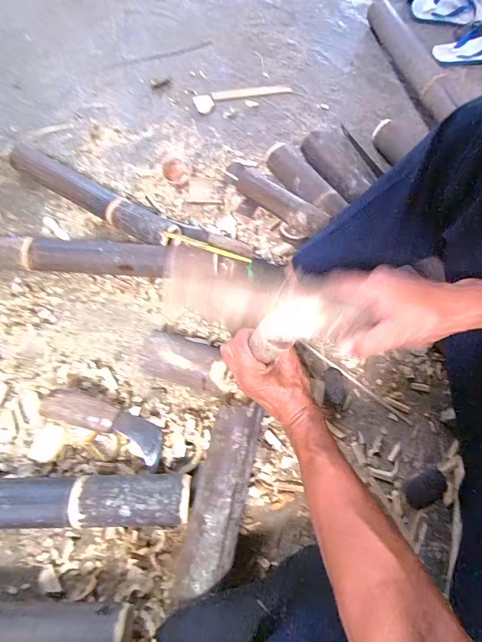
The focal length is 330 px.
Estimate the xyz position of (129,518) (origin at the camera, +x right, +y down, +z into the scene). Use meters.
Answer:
(-0.148, 0.264, 0.455)

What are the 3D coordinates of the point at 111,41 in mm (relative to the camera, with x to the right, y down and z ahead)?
(-366, -799, 943)

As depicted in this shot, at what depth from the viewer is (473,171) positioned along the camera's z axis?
368 millimetres

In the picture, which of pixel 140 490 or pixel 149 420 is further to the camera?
pixel 149 420

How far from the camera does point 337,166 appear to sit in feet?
2.431

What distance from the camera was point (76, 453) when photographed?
0.535 meters

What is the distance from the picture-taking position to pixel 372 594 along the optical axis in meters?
0.255

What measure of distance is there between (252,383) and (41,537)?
0.393 m

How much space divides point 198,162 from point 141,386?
54.9 cm

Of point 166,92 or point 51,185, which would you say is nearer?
point 51,185

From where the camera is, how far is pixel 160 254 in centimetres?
62.7

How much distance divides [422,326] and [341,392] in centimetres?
31.1

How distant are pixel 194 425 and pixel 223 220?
0.441m

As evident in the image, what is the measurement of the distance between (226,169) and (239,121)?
0.584 ft

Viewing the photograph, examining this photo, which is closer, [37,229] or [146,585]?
[146,585]

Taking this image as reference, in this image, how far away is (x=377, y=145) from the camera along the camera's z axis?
0.832m

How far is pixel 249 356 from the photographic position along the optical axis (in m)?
0.387

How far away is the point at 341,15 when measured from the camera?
3.541 feet

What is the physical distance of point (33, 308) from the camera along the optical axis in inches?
24.60

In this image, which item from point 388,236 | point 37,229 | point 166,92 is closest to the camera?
point 388,236

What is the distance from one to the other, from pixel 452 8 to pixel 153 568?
176.0 cm

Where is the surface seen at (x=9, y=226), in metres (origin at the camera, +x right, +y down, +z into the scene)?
(-0.478, -0.197, 0.700)

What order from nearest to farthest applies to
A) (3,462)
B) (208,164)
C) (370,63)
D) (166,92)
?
(3,462) → (208,164) → (166,92) → (370,63)
